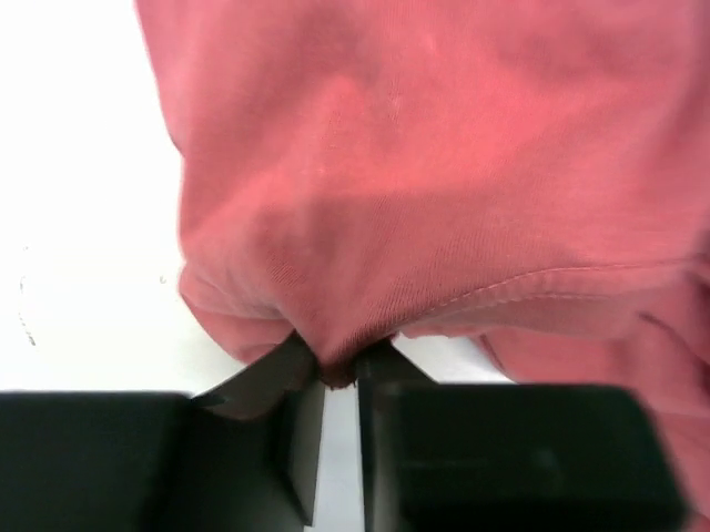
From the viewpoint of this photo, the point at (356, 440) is 223 millimeters away.
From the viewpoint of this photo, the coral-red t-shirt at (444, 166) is 122 millimeters away.
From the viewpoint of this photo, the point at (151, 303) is 242 millimeters away.
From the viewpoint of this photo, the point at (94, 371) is 250 millimeters away.
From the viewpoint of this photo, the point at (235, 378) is 89 millimeters away.
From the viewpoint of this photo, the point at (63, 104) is 247 millimeters away.
